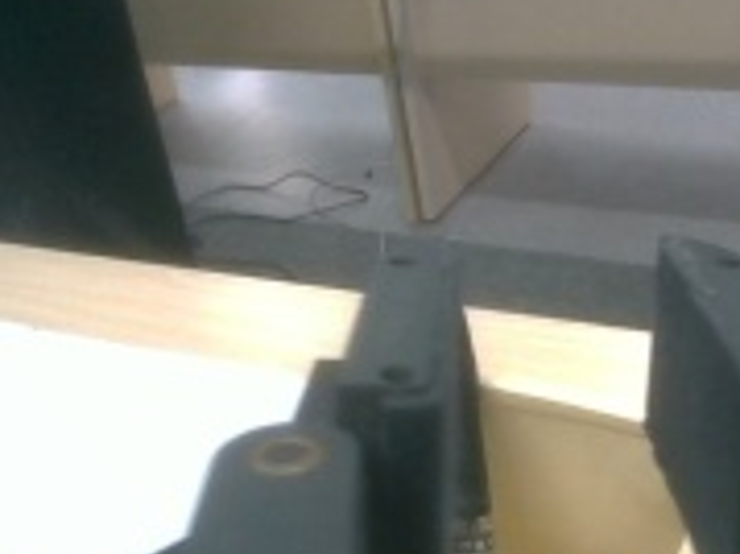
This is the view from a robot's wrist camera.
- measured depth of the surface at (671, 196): 1.894 m
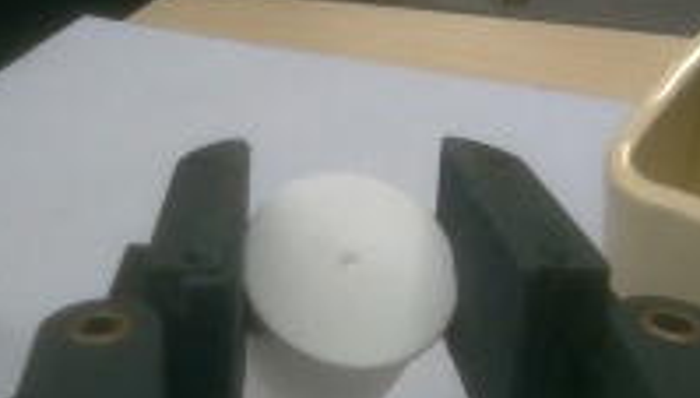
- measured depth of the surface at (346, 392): 0.089 m
